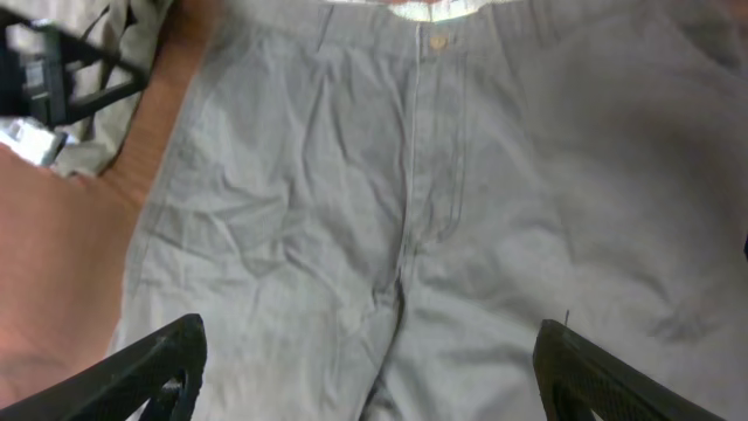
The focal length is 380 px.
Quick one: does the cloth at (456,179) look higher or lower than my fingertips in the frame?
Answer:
higher
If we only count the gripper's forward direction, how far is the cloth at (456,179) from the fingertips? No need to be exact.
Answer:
0.23 meters
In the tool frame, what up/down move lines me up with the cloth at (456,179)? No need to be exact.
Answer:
down: 0.04 meters
